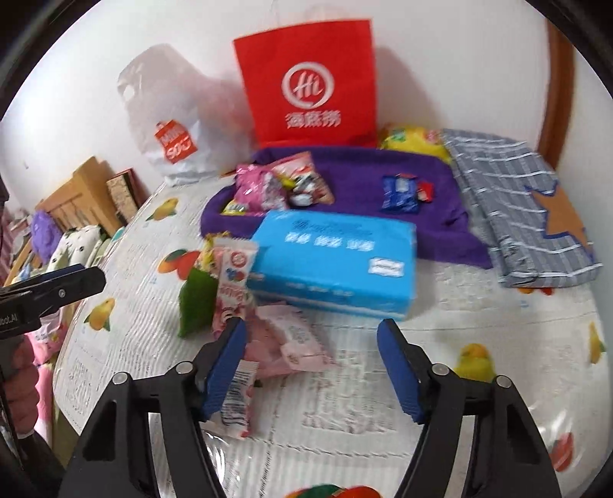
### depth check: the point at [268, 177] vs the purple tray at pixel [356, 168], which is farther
the purple tray at pixel [356, 168]

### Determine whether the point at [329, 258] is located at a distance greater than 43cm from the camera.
no

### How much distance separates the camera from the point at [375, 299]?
around 18cm

